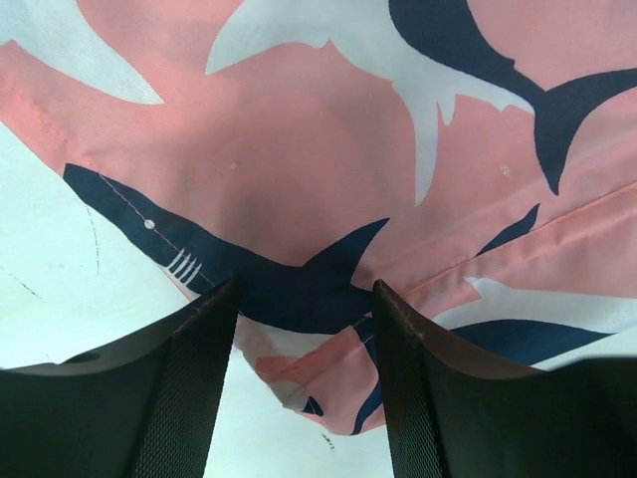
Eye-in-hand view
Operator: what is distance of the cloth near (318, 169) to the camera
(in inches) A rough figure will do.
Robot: about 5 in
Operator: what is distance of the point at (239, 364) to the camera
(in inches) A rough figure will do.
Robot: about 7 in
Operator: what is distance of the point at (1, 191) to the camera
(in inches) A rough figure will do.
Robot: about 5 in
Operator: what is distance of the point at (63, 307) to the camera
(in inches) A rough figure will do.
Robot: about 6 in
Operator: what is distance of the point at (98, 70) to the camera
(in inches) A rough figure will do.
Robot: about 5 in
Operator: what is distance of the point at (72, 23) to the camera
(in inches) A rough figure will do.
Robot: about 4 in
